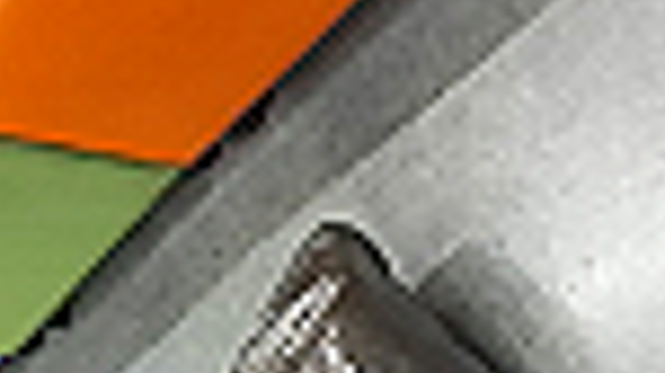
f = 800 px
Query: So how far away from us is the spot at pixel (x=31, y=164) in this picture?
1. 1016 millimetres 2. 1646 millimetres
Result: 1
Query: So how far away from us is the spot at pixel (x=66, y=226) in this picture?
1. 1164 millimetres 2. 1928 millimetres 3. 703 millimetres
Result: 1
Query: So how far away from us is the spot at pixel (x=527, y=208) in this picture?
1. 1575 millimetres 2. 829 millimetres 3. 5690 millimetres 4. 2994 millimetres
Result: 2
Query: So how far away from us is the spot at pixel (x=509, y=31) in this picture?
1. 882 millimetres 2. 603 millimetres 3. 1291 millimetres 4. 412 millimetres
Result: 1
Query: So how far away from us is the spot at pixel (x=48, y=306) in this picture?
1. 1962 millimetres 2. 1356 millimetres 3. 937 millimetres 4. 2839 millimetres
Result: 2
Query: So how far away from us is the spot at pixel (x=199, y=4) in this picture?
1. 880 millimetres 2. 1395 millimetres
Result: 1
